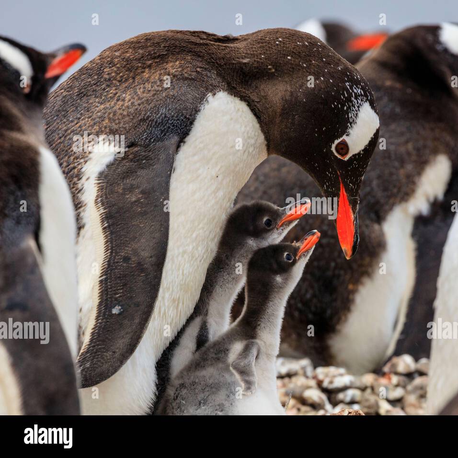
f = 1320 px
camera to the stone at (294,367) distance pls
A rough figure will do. approx. 5 feet
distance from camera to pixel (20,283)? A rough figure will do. approx. 3 feet
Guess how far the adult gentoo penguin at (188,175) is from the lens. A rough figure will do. approx. 4 feet
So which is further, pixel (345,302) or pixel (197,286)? pixel (345,302)
